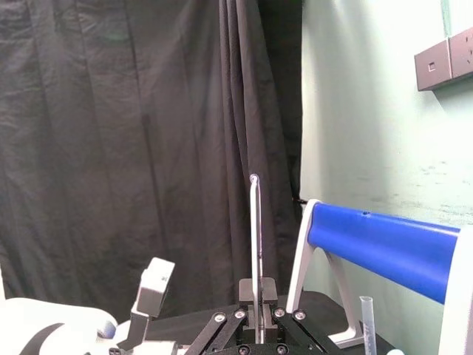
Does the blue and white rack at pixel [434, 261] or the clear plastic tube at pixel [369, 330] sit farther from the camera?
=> Of the blue and white rack at pixel [434, 261] and the clear plastic tube at pixel [369, 330], the one sitting further away is the clear plastic tube.
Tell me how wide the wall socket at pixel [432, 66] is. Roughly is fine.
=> In reality, the wall socket at pixel [432, 66] is 74 mm wide.
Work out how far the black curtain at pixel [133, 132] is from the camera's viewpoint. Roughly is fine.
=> The black curtain at pixel [133, 132] is at a depth of 1155 mm.
